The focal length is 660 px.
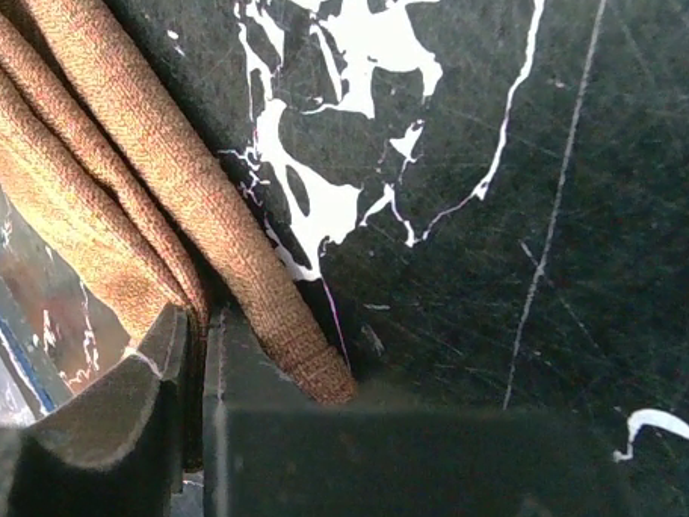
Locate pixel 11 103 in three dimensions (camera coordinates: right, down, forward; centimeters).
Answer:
(-8.0, -3.7, 14.5)

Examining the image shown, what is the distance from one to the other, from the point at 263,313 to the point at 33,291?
211 mm

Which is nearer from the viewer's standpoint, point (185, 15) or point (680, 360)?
point (680, 360)

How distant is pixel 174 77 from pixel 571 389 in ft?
0.313

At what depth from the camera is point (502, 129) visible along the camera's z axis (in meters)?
0.087

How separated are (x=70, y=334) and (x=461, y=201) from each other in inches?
9.16

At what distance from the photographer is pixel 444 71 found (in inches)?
3.50

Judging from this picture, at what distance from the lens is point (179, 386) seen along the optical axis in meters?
0.099

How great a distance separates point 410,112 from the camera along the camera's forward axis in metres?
0.096

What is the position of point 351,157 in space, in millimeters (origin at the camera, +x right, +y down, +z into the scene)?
(1, -16, 108)

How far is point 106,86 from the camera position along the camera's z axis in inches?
5.31

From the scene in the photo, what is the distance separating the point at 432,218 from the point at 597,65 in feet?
0.108

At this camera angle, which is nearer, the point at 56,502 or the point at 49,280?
the point at 56,502

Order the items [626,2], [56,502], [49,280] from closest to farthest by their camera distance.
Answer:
[56,502] → [626,2] → [49,280]

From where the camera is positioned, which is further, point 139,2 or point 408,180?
point 139,2

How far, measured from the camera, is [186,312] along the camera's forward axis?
0.132 meters

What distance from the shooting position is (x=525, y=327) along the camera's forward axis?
9.7cm

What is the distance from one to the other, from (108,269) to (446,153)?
99 mm

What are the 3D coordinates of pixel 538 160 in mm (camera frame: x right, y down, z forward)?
(23, -12, 85)

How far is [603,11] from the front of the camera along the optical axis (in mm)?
73

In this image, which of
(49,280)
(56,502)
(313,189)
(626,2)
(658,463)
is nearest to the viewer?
(56,502)

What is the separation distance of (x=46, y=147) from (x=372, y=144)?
8.6 cm

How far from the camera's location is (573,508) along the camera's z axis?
1.30 inches
